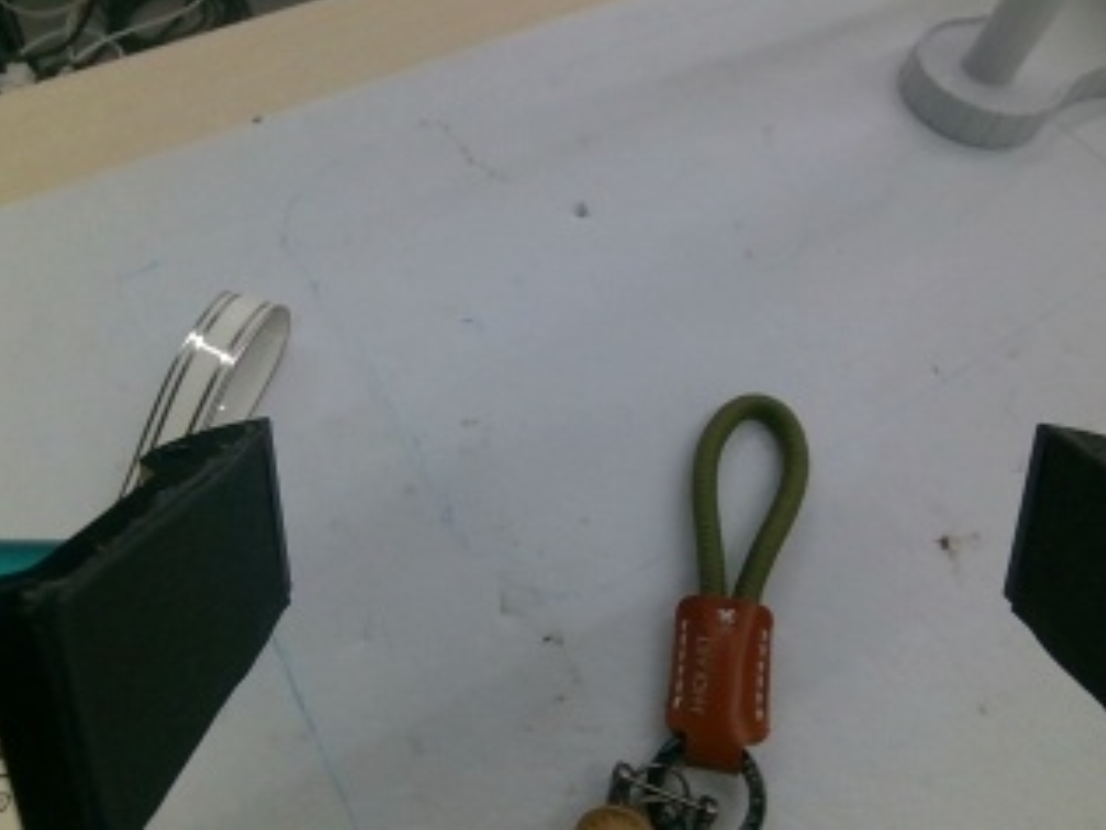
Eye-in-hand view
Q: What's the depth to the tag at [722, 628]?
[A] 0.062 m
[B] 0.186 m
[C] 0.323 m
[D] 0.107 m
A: [B]
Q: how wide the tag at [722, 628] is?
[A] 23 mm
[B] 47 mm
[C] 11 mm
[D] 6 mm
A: [A]
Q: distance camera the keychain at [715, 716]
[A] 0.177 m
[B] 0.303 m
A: [A]
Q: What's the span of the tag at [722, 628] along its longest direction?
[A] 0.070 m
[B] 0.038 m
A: [B]
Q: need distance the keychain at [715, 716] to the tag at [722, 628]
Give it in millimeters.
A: 20 mm
